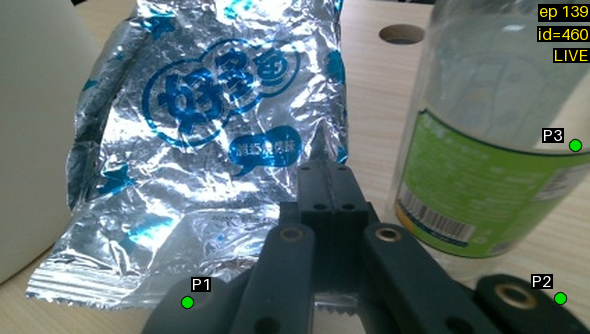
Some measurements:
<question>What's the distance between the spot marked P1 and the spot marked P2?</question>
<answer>0.180 m</answer>
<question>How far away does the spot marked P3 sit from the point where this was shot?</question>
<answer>0.080 m</answer>
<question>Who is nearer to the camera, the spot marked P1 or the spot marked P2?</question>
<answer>the spot marked P1</answer>
